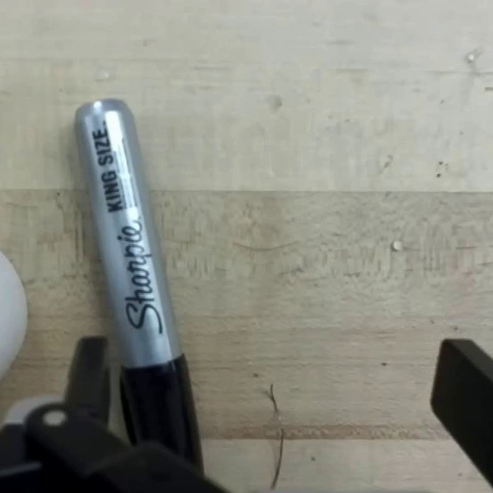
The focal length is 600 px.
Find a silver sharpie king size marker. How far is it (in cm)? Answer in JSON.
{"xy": [155, 377], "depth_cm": 20.4}
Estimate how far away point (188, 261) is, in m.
0.222
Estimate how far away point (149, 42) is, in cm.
21.5
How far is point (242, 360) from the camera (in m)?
0.225
